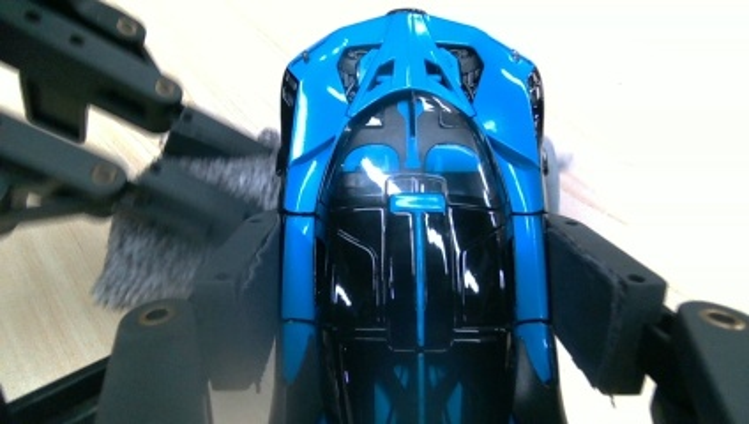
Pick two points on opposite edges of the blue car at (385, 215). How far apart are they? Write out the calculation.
True span ≈ 5.5 cm
Edge pixels: (283, 215), (543, 215)
Span in the image = 543 − 283 = 260 px
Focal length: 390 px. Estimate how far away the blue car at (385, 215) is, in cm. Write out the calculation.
Depth = focal length × true span / span in the image = 390 × 5.5 / 260 = 8.2 cm
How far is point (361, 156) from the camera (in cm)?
8.3
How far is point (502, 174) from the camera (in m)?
0.081
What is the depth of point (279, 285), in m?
0.080
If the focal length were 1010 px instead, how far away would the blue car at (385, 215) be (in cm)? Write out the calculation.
Depth = focal length × true span / span in the image = 1010 × 5.5 / 260 = 21.4 cm
